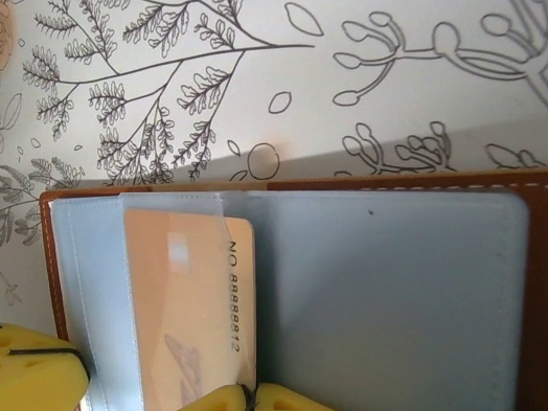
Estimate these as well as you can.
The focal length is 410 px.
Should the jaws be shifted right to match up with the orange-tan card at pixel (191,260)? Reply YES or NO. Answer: NO
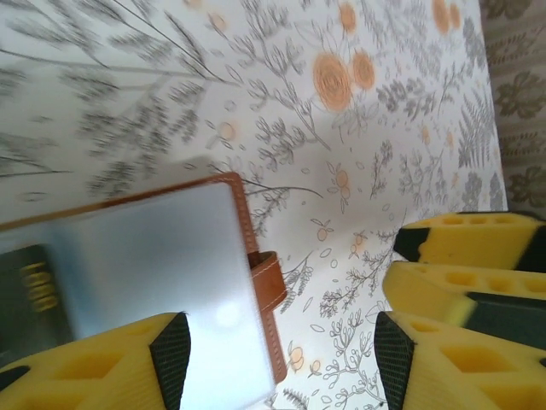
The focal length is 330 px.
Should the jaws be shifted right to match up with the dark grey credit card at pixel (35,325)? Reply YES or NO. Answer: NO
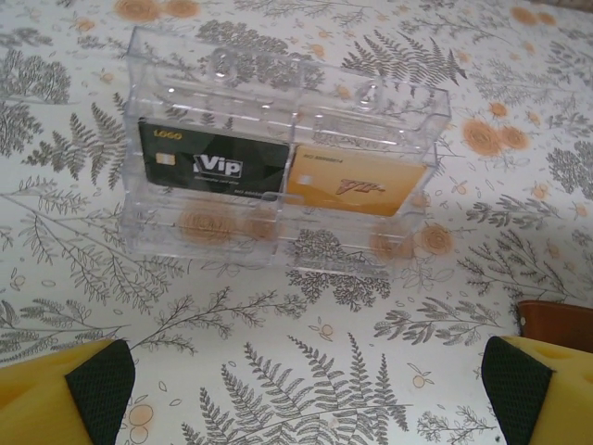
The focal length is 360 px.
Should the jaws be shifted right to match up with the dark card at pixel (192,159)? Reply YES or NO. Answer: NO
